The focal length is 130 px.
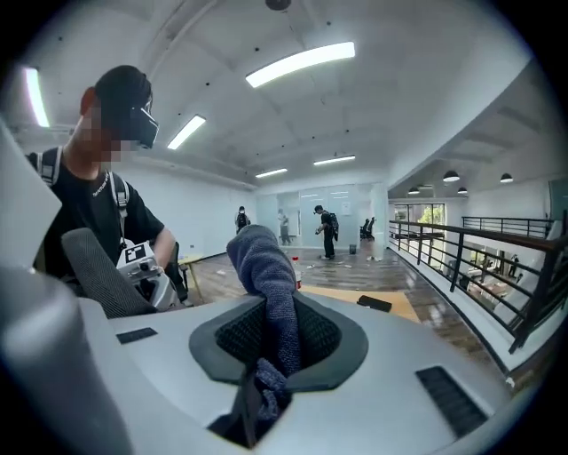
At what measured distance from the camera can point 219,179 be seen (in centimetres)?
492.9

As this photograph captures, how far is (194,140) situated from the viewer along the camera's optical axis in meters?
3.261

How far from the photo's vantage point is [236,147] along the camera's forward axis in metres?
4.016

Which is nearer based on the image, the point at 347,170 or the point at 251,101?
the point at 251,101

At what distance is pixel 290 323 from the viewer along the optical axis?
0.082 meters

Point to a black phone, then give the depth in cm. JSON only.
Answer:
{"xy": [378, 302], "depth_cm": 52.8}

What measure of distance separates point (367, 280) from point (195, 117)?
4.118 metres

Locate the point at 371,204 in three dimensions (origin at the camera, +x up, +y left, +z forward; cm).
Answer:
(75.2, -323.8, 429.6)

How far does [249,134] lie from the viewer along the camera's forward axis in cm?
345.3

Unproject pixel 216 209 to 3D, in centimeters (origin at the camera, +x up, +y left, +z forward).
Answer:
(61.5, 246.7, 473.3)

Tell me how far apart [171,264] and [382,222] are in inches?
224.57

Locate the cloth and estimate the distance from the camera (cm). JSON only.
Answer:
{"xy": [265, 276], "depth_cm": 9.7}

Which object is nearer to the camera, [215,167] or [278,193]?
[215,167]

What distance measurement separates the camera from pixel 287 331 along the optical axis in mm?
79

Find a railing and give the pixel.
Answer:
[496,259]

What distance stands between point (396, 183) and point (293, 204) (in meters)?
3.765

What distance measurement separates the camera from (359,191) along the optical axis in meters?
4.423

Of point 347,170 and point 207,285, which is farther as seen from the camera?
point 347,170

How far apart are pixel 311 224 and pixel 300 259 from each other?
1769 mm

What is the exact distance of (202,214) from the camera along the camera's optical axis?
14.127ft
